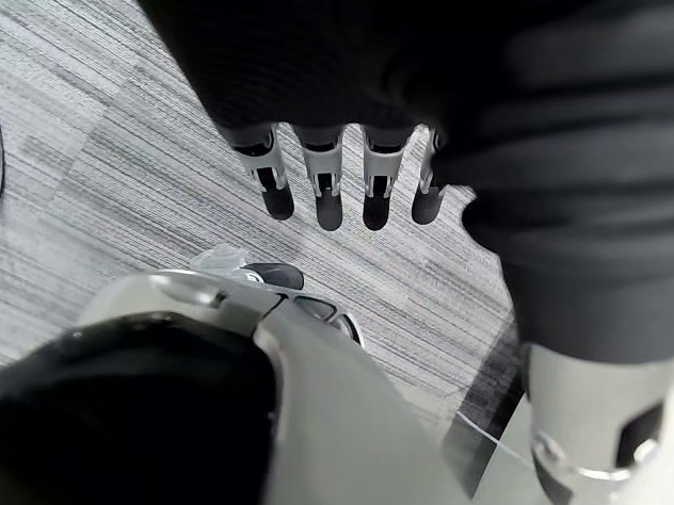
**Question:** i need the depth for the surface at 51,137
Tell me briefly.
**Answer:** About 18.7 in from the camera.

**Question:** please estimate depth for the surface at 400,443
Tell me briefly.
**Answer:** I'd estimate 4.4 in.

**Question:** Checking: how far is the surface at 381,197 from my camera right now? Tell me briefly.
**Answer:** It's about 6.8 in away.

